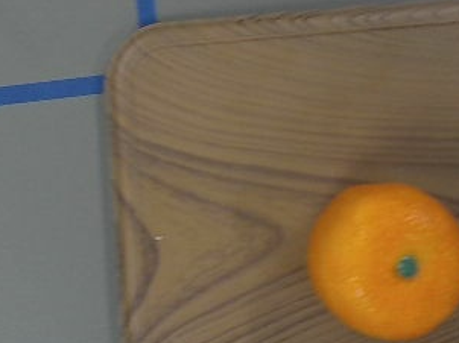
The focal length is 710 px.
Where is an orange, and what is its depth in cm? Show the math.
Pixel: (389, 257)
Opposite edges: (334, 314), (443, 206)
Size in pixels = √((443 − 334)² + (314 − 206)²) = 153 px
Real size ≈ 6.9 cm
Depth = focal length × real size / size in pixels = 710 × 6.9 / 153 = 32.0 cm
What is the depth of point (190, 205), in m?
0.366
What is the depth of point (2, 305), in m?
0.375
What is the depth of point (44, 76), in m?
0.382
